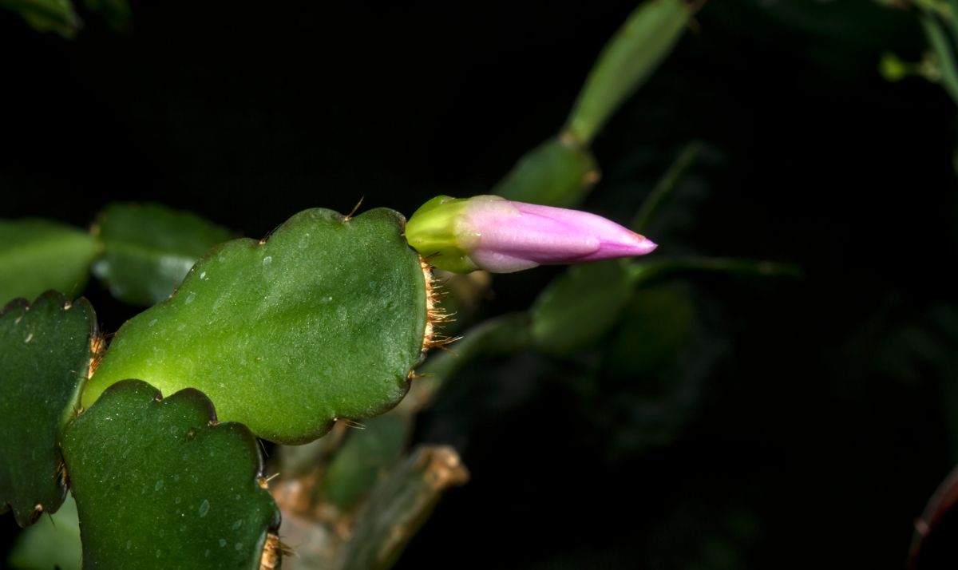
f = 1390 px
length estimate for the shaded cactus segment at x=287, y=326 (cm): 4
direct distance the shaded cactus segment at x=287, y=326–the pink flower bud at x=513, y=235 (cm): 3
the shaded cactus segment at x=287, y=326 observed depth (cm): 16
